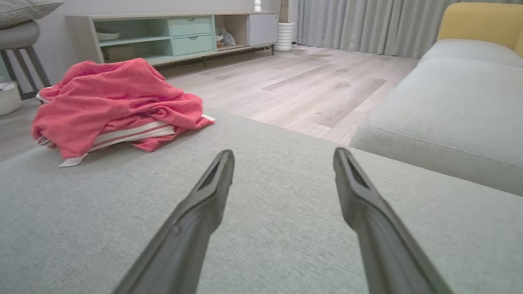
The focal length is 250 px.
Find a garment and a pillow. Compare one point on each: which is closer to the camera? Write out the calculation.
Garment: pixel (111, 97), depth ≈ 34.0 cm
Pillow: pixel (16, 8), depth ≈ 99.0 cm
Comparison: 34.0 < 99.0
Closer: garment
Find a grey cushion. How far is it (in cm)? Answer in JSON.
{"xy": [478, 121], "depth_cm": 53.0}
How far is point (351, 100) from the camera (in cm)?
170.0
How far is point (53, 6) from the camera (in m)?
1.10
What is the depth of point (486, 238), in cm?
22.9
